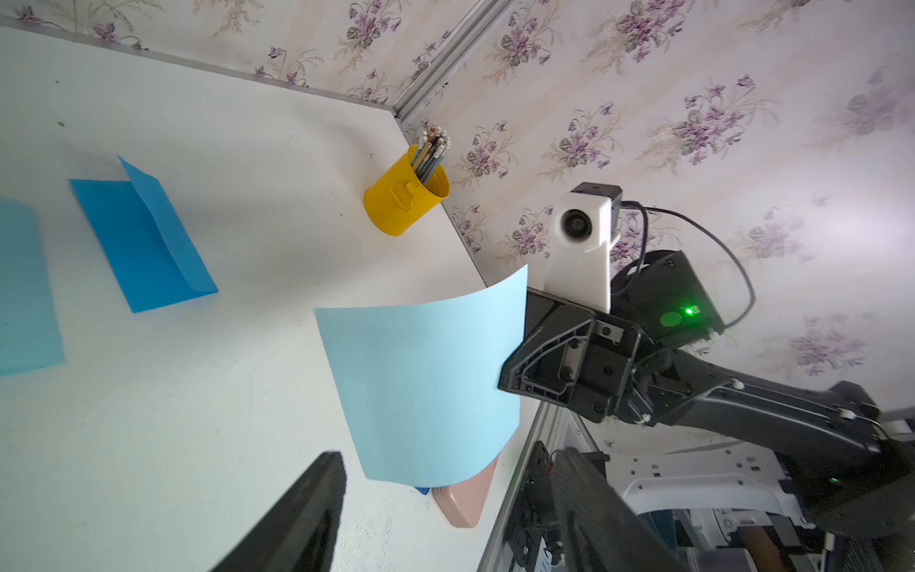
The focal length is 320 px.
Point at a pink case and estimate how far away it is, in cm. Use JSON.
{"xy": [462, 499], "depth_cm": 41.4}
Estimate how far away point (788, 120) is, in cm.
55.7
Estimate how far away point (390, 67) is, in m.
0.682
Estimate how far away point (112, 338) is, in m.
0.255
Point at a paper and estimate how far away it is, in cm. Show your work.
Position in the image: (154, 259)
Edge pixels: (117, 181), (176, 302)
Size in pixels = √((176 - 117)² + (302 - 181)²) = 135 px
Physical size ≈ 12.1 cm
Distance from the camera = focal length × physical size / size in pixels = 320 × 12.1 / 135 = 28.7 cm
